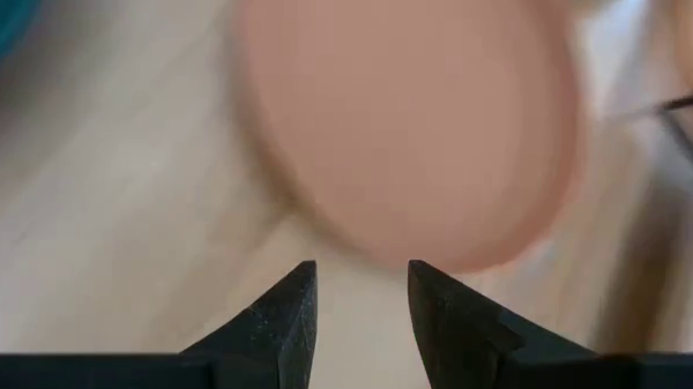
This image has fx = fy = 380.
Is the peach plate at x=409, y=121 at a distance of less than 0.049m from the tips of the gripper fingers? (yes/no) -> no
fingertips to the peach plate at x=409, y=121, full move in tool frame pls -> right by 0.024m, up by 0.034m and forward by 0.074m
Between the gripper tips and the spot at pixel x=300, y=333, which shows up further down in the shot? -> the spot at pixel x=300, y=333
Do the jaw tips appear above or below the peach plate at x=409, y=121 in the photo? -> below
